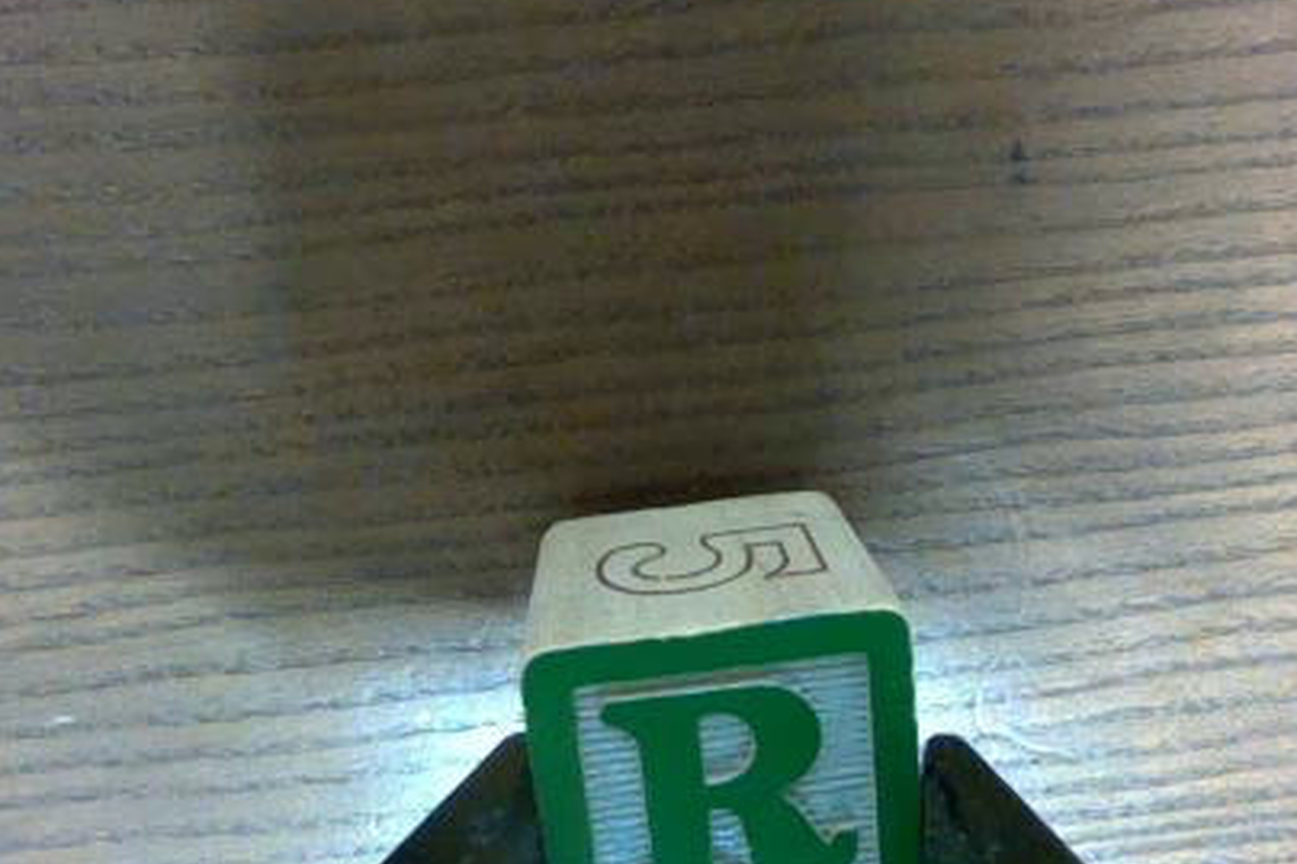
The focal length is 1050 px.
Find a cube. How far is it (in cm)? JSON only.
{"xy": [717, 682], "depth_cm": 8.0}
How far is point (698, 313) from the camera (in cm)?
10.8
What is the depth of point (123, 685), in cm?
11.1
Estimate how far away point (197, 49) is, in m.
0.10
